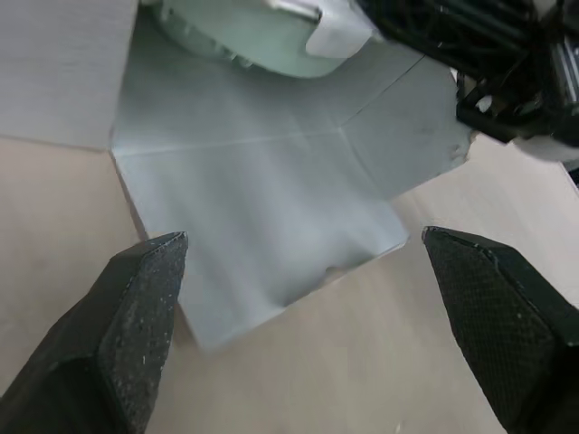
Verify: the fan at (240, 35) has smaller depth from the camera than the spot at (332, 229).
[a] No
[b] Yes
b

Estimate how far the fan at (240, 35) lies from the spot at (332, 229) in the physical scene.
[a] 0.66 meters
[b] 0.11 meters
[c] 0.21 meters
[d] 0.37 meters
b

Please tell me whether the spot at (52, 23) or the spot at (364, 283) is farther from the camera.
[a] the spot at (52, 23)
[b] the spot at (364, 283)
b

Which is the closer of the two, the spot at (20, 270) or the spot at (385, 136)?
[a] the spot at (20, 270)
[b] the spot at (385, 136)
a

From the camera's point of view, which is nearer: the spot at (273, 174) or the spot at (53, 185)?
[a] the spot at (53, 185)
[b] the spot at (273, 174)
a

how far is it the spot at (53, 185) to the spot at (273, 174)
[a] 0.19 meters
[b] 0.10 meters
b

